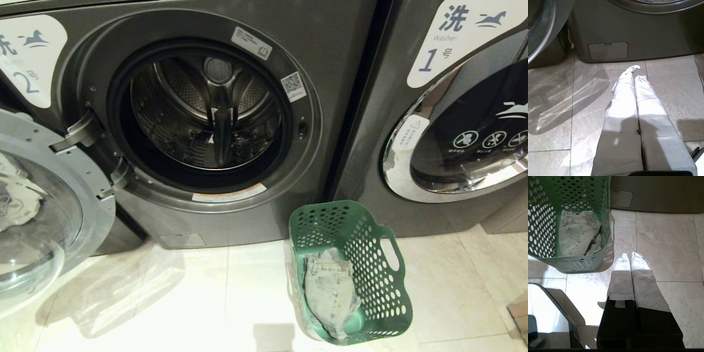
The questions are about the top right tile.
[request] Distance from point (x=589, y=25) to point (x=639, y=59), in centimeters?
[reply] That's roughly 32.0 cm.
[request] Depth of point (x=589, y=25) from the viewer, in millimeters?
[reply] Somewhere near 672 mm.
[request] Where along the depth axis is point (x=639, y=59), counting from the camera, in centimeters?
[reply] 89.8 cm from the camera.
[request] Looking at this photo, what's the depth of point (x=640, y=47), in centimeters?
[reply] Close to 81.1 cm.
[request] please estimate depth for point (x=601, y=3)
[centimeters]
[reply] That's 59.3 cm.
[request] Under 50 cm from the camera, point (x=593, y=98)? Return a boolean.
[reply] false
